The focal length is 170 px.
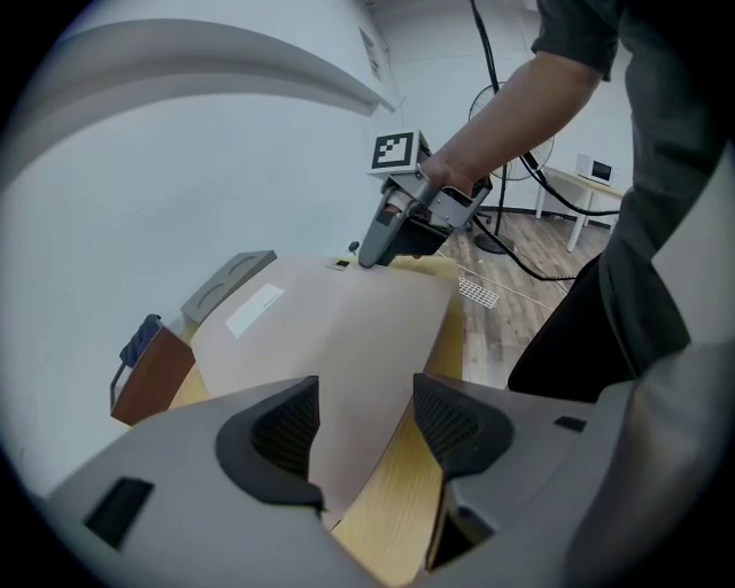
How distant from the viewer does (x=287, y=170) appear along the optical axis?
59.0 centimetres

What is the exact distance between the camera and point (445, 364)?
0.197m

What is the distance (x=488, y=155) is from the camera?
0.164m

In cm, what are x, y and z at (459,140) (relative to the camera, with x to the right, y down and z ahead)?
(11.8, -20.1, 16.8)

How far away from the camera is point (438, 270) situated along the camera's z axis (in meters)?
0.297

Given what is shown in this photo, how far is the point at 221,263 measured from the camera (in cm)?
41.6

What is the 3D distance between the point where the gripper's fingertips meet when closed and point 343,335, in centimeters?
6.4

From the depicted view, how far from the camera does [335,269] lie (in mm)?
249

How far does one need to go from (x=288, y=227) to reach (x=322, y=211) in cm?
25.7

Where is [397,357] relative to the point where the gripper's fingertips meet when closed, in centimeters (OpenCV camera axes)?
(1.6, 0.2, 3.0)

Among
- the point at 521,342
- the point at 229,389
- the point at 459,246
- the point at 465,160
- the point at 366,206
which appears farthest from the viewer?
the point at 459,246

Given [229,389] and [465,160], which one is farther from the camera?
[465,160]

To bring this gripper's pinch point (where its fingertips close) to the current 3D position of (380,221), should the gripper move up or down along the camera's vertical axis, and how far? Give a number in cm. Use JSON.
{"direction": "up", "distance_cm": 14.6}

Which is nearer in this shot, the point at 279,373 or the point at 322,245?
the point at 279,373

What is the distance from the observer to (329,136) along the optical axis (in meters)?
0.778

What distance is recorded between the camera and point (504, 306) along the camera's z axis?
104.3 centimetres

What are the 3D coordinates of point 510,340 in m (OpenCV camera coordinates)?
(0.859, 0.294, 0.868)

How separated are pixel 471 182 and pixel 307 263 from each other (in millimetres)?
281

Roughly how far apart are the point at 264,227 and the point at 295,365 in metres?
0.609

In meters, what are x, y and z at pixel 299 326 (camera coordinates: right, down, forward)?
(-0.065, 0.032, 0.152)

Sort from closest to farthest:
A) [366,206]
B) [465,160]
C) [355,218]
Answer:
1. [465,160]
2. [355,218]
3. [366,206]

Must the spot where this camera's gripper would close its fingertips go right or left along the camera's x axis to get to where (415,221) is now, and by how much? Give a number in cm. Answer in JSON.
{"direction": "right", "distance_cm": 5.8}

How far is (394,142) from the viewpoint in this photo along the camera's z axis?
18.2cm

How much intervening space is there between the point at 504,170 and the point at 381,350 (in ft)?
6.103

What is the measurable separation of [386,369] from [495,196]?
3030 mm

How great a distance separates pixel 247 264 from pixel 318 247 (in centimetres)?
49.8
